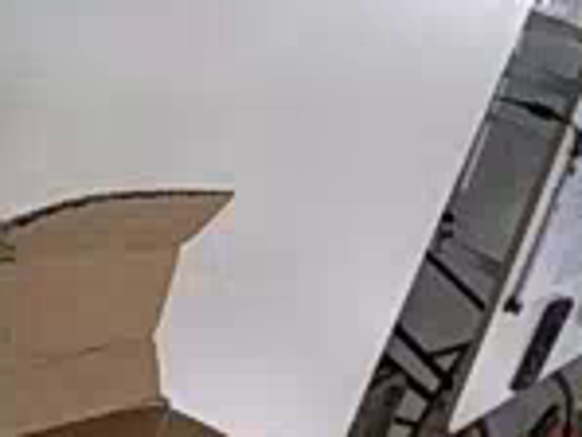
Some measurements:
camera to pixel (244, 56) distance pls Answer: The camera is 350 millimeters from pixel (244, 56).
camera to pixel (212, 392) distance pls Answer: The camera is 452 millimeters from pixel (212, 392).
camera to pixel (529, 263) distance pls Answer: The camera is 1055 millimeters from pixel (529, 263).
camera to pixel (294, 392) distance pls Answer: The camera is 518 millimeters from pixel (294, 392).
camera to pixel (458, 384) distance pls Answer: The camera is 1108 millimeters from pixel (458, 384).
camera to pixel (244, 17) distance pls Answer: The camera is 341 millimeters from pixel (244, 17).
